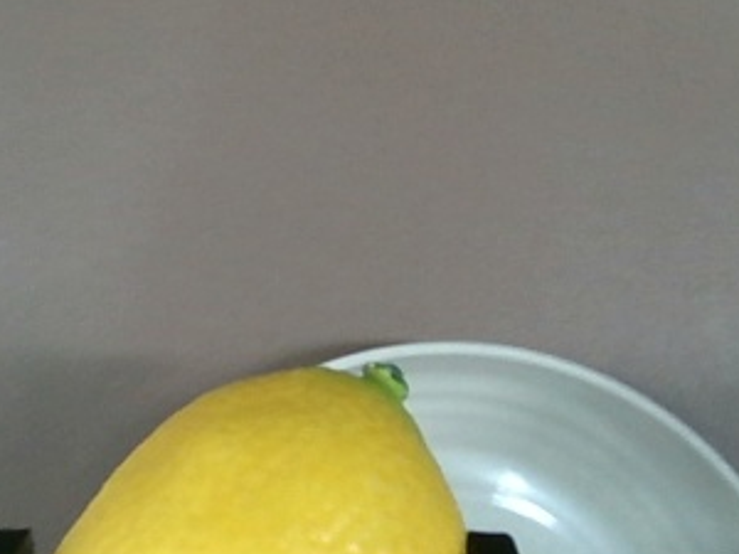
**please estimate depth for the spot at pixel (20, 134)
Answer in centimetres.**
27 centimeters

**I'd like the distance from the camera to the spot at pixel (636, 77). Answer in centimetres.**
29 centimeters

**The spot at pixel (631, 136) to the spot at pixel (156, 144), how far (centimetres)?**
14 centimeters

